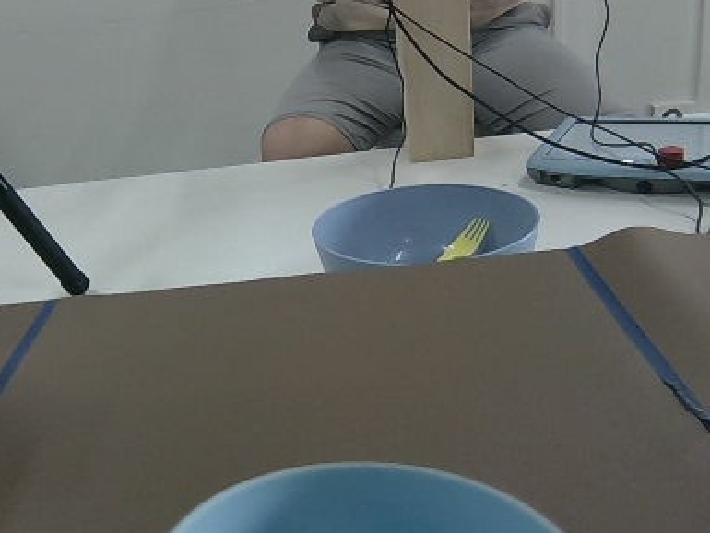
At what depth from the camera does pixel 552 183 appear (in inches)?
42.88

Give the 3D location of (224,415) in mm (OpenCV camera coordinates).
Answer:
(-75, 85, 485)

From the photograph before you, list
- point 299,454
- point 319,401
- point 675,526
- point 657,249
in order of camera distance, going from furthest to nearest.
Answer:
1. point 657,249
2. point 319,401
3. point 299,454
4. point 675,526

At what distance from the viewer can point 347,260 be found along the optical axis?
69.5 cm

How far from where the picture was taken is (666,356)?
505 millimetres

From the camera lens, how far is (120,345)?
0.58 meters

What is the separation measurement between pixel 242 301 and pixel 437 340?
15.7 cm

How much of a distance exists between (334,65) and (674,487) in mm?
1193

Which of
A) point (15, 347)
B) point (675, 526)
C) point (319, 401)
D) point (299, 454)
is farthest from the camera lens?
point (15, 347)

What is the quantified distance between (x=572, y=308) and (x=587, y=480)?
0.18 metres

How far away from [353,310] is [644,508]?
0.25m

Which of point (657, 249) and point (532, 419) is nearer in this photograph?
point (532, 419)

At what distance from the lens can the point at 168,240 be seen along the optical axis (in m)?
1.04

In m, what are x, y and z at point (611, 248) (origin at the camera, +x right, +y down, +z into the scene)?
(0.187, -0.013, 0.641)

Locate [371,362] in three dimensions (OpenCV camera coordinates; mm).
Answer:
(10, 59, 528)

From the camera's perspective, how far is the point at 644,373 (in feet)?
1.62

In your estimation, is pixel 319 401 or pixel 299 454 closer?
pixel 299 454

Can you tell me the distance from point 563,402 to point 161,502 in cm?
21.9

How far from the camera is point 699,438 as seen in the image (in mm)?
434

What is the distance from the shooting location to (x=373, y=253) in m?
0.81

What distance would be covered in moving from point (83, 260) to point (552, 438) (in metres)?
0.71

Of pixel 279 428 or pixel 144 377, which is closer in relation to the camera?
pixel 279 428

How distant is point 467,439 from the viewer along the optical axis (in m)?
0.45
